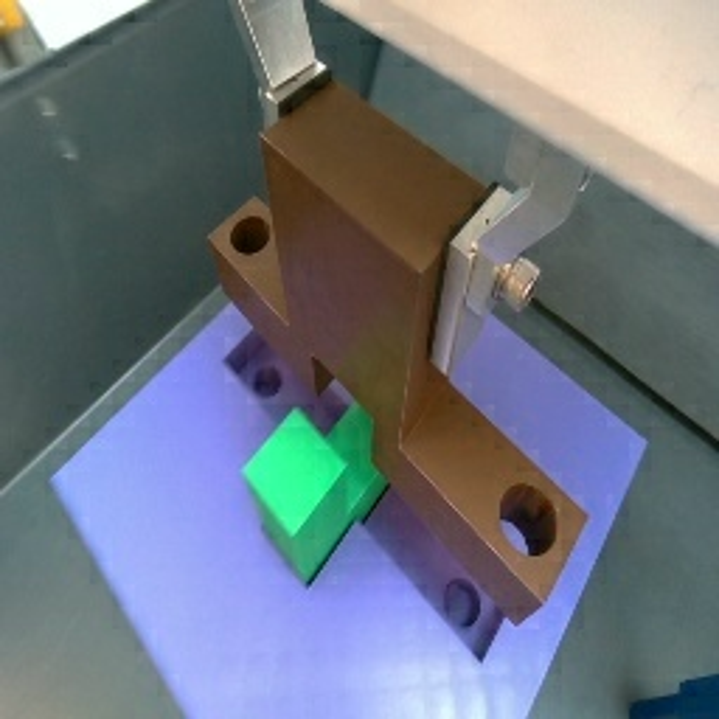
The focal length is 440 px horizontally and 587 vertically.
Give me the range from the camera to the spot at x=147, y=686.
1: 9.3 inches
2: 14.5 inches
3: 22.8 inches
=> 1
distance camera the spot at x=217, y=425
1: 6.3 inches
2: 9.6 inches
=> 2
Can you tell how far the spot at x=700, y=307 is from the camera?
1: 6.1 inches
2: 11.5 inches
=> 2
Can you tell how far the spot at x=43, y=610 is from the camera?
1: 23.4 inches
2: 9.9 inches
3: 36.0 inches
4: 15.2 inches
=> 2
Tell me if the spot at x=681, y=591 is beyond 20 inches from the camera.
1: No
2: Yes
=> 1
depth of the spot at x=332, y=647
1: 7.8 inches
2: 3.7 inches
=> 1
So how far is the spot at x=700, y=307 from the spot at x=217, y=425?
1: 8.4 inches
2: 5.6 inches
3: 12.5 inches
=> 3
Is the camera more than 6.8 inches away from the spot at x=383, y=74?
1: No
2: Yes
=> 2
